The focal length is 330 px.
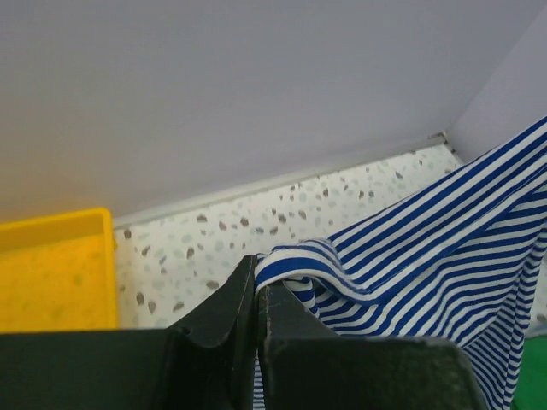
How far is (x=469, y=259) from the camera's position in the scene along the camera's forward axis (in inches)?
7.45

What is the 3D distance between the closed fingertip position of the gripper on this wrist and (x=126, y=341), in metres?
0.116

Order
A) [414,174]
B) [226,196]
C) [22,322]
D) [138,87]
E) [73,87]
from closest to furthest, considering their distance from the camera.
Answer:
[73,87] → [138,87] → [22,322] → [226,196] → [414,174]

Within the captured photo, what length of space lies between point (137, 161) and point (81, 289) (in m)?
0.219

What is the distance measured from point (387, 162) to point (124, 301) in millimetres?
586

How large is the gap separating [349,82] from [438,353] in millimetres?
566

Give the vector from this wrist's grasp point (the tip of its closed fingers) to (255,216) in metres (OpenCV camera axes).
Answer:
(-0.035, -0.008, 0.476)

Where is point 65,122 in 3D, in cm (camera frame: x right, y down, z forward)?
(-26.6, -10.6, 41.0)

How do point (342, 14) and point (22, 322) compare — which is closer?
point (342, 14)

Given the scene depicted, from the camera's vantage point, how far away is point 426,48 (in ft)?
1.803

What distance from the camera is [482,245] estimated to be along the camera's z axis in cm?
18.7

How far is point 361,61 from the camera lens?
0.519m

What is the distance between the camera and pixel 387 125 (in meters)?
0.699

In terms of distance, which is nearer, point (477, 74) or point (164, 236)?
point (164, 236)

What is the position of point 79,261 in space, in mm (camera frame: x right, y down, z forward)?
(-324, 87, 535)

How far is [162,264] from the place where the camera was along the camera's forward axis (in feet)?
1.814

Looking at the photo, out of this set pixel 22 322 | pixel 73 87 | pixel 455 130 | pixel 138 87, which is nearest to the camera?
pixel 73 87

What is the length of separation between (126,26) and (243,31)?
0.433 feet

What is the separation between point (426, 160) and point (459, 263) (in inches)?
24.89

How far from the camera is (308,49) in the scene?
460 millimetres

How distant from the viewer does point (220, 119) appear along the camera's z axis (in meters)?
0.501

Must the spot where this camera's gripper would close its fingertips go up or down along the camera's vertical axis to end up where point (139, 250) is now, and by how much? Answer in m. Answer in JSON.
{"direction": "down", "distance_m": 0.048}

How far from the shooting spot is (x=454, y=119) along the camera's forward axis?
0.794 meters

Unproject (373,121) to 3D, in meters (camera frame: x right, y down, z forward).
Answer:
(0.188, -0.172, 0.665)

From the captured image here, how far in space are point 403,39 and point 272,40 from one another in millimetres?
226

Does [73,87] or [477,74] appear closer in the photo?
[73,87]

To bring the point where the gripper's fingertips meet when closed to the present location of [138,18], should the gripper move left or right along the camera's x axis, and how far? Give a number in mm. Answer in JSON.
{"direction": "left", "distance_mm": 139}
